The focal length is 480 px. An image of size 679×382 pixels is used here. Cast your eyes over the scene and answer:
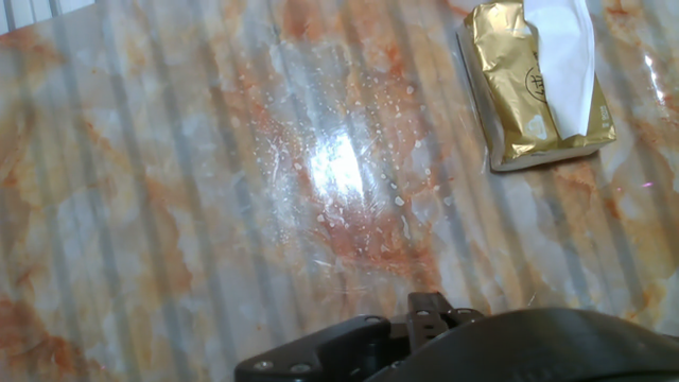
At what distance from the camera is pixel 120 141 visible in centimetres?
45.6

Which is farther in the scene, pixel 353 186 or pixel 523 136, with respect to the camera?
pixel 353 186

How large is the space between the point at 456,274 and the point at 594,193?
14.3cm

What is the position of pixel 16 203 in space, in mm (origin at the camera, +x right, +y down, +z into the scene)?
(-311, 10, 454)

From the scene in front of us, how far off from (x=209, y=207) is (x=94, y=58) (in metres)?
0.184

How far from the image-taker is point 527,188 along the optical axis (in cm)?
43.6

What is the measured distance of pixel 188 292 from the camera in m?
0.440

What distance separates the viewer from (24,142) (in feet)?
1.506

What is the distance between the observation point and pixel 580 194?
0.433 m

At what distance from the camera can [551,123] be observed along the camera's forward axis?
37.7 centimetres

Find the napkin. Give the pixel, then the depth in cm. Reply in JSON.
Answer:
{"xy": [564, 59], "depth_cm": 37.9}

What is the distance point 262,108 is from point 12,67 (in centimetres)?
25.0

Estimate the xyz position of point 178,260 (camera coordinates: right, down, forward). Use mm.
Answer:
(-154, 62, 443)

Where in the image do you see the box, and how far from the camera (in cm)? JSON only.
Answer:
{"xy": [525, 90], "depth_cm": 38.3}

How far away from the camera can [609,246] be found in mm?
429

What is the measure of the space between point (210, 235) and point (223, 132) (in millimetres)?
97

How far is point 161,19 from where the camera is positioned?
1.525 feet
